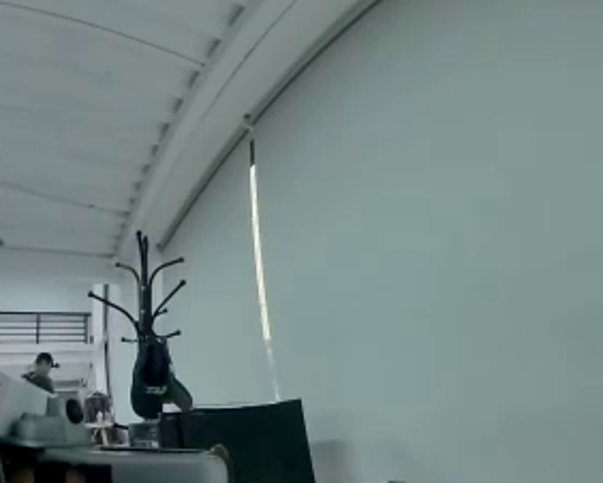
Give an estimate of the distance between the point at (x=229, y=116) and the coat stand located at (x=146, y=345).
1362 millimeters
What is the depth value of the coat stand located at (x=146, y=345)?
1086 millimeters
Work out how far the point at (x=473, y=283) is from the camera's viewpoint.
702 millimeters
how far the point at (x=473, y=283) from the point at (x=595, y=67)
621 millimeters
